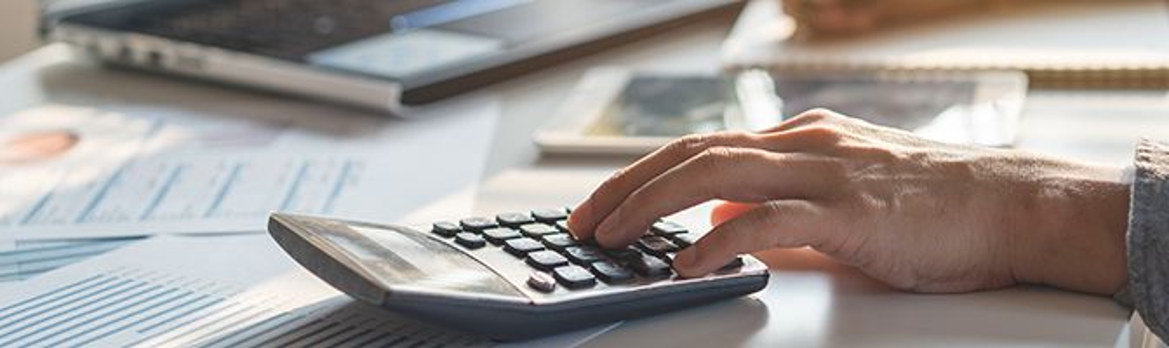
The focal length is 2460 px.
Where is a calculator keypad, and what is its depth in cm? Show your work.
Position in the image: (567, 251)
Opposite edges: (432, 230), (741, 265)
Size in the image = √((741 - 432)² + (265 - 230)²) = 311 px
Real size ≈ 10.6 cm
Distance = focal length · real size / size in the image = 2460 · 10.6 / 311 = 83.8 cm
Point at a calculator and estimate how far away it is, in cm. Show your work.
Position in the image: (508, 272)
Opposite edges: (282, 247), (762, 286)
Size in the image = √((762 - 282)² + (286 - 247)²) = 482 px
Real size ≈ 15.9 cm
Distance = focal length · real size / size in the image = 2460 · 15.9 / 482 = 81.1 cm
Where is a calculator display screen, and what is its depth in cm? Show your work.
Position in the image: (414, 260)
Opposite edges: (313, 228), (519, 293)
Size in the image = √((519 - 313)² + (293 - 228)²) = 216 px
Real size ≈ 7.0 cm
Distance = focal length · real size / size in the image = 2460 · 7.0 / 216 = 79.7 cm
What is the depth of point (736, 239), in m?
0.832
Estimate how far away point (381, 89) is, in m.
1.123
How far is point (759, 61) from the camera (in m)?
1.172
